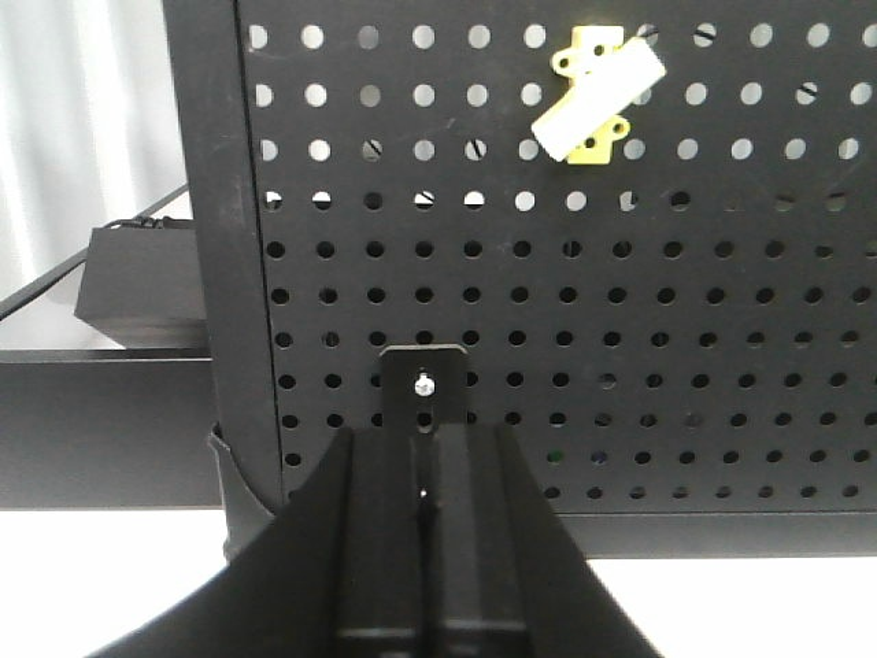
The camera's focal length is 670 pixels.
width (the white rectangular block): 0.5 inches.
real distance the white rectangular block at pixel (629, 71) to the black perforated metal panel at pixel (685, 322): 3.4 inches.
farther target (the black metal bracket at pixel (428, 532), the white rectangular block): The white rectangular block.
